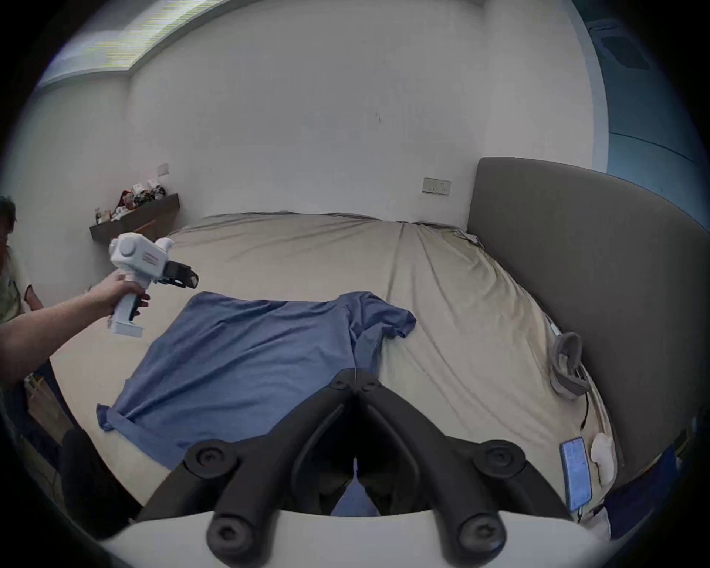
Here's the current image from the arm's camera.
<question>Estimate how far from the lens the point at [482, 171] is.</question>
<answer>Close to 97.1 cm.</answer>
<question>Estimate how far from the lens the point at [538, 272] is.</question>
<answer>Close to 56.8 cm.</answer>
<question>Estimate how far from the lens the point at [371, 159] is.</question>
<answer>Close to 112.0 cm.</answer>
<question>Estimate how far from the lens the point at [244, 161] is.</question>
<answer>Close to 115.5 cm.</answer>
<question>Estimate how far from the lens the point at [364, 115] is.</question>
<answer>Close to 97.4 cm.</answer>
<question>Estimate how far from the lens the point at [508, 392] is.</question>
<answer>Close to 31.5 cm.</answer>
